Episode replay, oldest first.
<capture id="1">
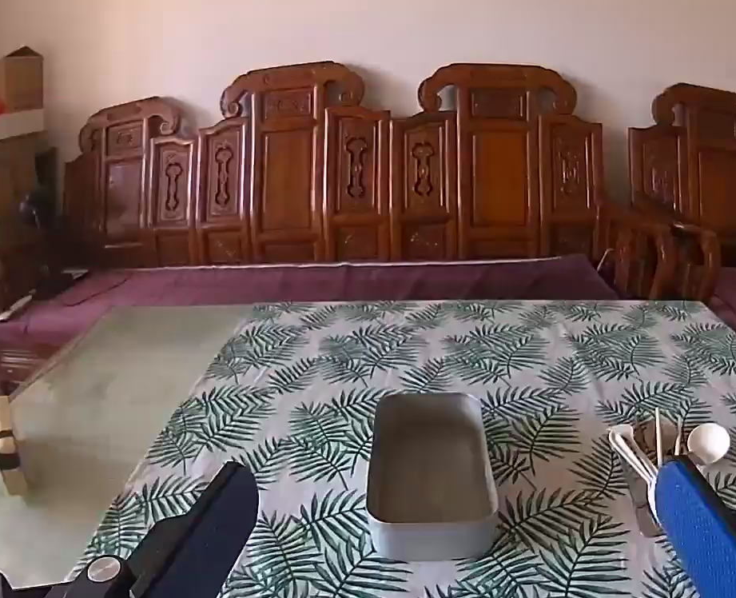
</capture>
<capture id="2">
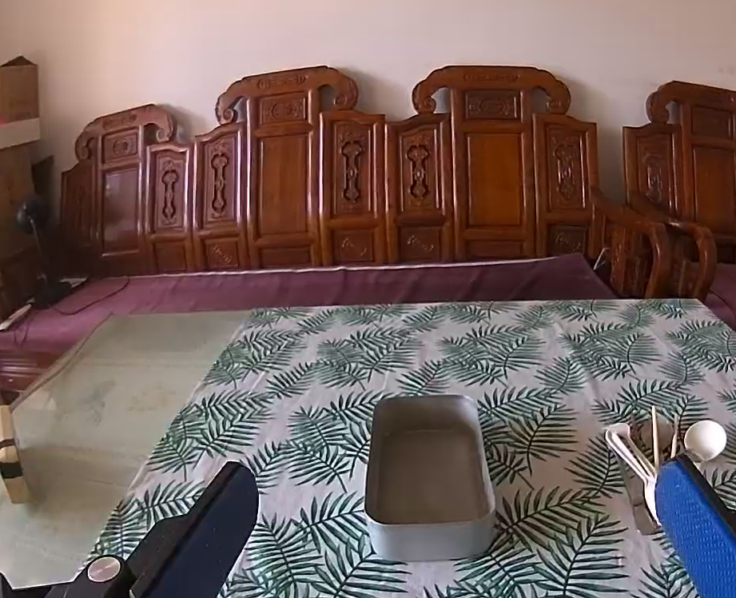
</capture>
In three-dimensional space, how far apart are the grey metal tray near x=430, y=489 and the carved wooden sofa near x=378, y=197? 122 cm.
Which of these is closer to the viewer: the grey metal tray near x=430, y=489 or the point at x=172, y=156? The grey metal tray near x=430, y=489.
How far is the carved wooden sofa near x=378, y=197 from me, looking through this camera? 160 cm.
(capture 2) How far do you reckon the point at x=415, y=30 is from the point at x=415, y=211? 63 cm.
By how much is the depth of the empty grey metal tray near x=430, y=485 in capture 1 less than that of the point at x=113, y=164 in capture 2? 125 cm.
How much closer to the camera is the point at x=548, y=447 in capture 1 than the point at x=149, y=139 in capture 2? 117 cm.
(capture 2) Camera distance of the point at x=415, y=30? 149 cm.
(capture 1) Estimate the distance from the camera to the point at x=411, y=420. 59 cm.
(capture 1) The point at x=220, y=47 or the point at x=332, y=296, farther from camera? The point at x=220, y=47.
